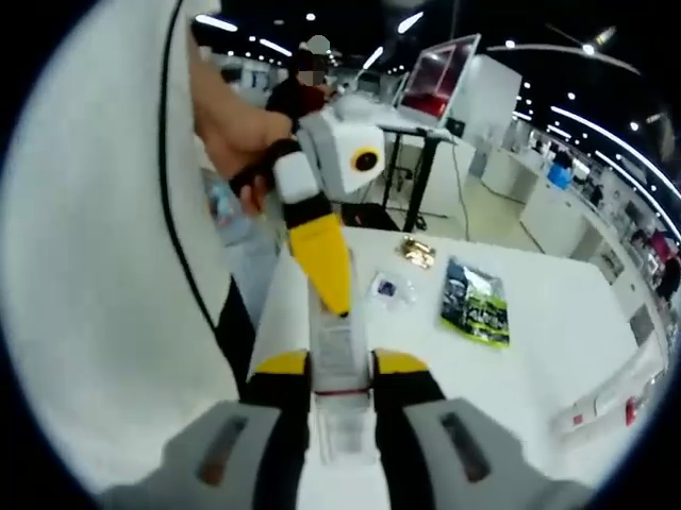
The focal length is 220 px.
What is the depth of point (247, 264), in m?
0.570
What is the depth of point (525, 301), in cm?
29.2
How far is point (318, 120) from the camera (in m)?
0.159
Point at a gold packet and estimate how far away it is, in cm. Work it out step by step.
Location: (417, 252)
Edges: (400, 244), (433, 260)
Size in pixels = √((433 - 400)² + (260 - 244)²) = 37 px
Actual size ≈ 6.1 cm
Depth = focal length × actual size / size in pixels = 220 × 6.1 / 37 = 36.3 cm
